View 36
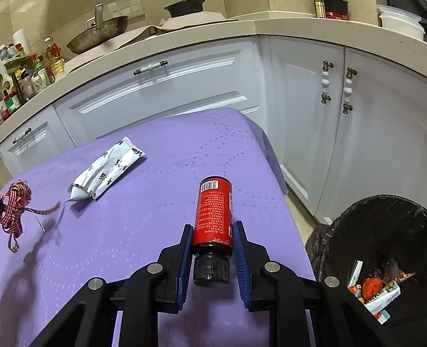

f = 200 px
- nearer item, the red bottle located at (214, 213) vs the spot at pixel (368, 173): the red bottle located at (214, 213)
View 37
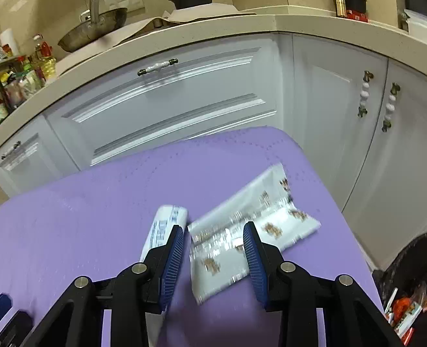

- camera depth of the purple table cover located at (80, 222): 0.21 meters
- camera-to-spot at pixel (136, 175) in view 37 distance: 0.25 meters
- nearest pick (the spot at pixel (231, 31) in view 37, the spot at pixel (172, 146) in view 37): the spot at pixel (172, 146) in view 37
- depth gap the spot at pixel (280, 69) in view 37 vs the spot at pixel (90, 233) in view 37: 0.42 meters
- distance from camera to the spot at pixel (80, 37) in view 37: 0.47 meters
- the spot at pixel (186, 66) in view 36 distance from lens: 0.62 meters
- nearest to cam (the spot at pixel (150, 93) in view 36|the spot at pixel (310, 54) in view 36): the spot at pixel (310, 54) in view 36
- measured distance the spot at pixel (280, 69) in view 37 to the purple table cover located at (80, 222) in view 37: 0.73 meters
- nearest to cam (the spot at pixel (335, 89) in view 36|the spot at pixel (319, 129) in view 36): the spot at pixel (335, 89) in view 36
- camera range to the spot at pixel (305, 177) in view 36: 0.72 meters
